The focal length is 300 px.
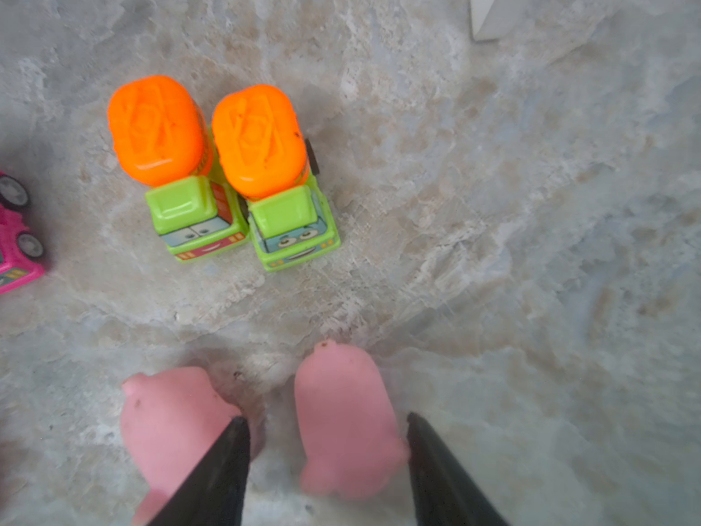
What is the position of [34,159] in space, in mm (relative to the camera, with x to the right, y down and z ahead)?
(-134, -41, 118)

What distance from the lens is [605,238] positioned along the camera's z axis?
0.123 m

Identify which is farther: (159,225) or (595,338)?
(595,338)

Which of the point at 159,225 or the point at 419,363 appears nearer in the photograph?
the point at 159,225

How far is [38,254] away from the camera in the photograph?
11.2 cm

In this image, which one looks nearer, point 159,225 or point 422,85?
point 159,225

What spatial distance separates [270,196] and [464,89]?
0.090 metres

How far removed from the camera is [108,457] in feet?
0.367

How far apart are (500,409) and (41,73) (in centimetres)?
22.7

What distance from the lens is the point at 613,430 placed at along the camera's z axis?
0.119m

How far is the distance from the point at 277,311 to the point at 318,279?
2.0 centimetres

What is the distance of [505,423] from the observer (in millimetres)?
117

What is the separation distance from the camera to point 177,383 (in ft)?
0.315

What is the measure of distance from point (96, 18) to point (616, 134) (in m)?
0.218

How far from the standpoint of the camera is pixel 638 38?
0.128 meters

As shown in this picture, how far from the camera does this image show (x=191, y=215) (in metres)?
0.091

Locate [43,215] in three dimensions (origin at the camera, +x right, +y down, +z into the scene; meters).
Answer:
(-0.128, -0.019, 0.116)

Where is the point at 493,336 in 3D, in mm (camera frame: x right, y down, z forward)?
(53, 26, 119)

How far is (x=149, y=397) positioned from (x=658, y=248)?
0.186 meters

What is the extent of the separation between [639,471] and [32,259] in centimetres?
23.9

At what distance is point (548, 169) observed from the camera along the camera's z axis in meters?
0.124
